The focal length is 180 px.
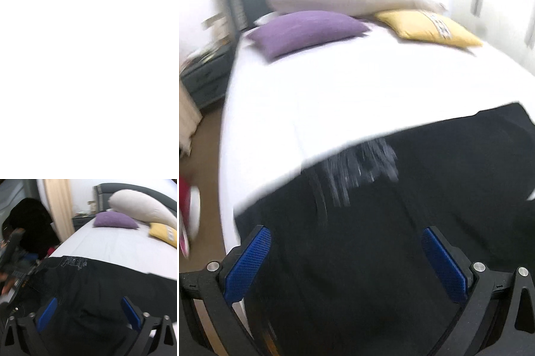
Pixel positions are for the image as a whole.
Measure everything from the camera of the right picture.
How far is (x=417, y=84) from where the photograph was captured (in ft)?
1.356

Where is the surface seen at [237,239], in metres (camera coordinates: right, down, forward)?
(-0.164, 0.085, 0.204)

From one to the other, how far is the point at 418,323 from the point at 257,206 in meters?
0.260

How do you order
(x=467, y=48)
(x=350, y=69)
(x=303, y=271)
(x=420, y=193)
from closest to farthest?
(x=303, y=271), (x=420, y=193), (x=350, y=69), (x=467, y=48)

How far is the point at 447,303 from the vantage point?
16.8 centimetres

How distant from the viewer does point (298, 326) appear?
15.2 centimetres

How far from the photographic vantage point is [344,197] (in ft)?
0.796

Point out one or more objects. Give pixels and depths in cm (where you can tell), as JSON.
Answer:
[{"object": "purple cushion", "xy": [307, 32], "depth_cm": 50.9}, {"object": "yellow cushion", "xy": [428, 27]}, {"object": "white bed", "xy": [351, 87], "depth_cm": 38.7}]

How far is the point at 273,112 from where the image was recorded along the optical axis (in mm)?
337

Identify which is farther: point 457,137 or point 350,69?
point 350,69

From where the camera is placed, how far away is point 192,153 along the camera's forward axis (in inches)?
40.85

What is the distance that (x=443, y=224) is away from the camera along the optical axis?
22.5 cm

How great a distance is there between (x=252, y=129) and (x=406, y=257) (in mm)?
344

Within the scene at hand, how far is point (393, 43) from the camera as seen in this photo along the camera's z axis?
608 mm

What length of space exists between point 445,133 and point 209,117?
1.832m

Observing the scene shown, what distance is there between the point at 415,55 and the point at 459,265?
0.694 m

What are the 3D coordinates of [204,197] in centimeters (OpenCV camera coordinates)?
(-95.0, 12.1, 85.5)

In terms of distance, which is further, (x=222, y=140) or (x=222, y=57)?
(x=222, y=57)
